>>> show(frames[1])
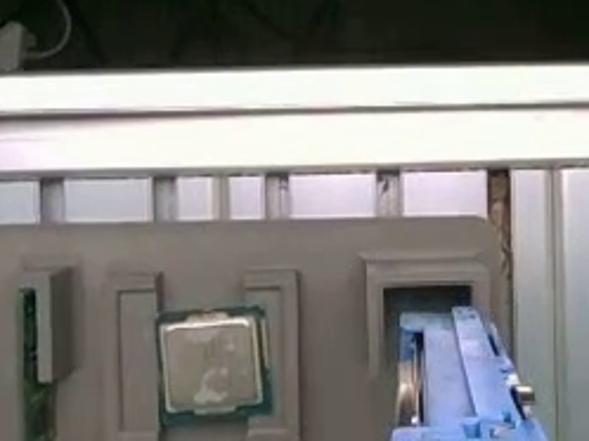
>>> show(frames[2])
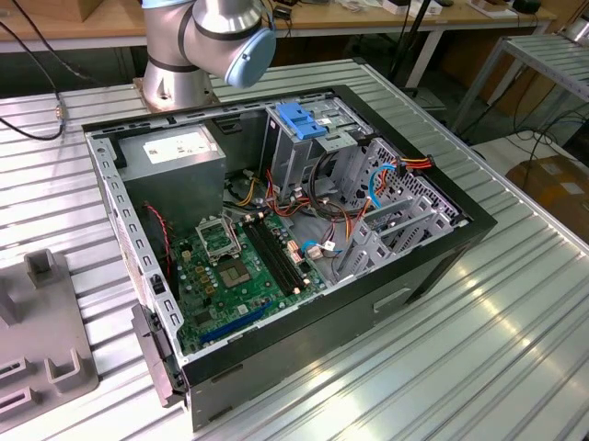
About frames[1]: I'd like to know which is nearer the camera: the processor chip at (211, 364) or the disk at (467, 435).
the disk

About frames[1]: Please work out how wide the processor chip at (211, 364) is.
around 35mm

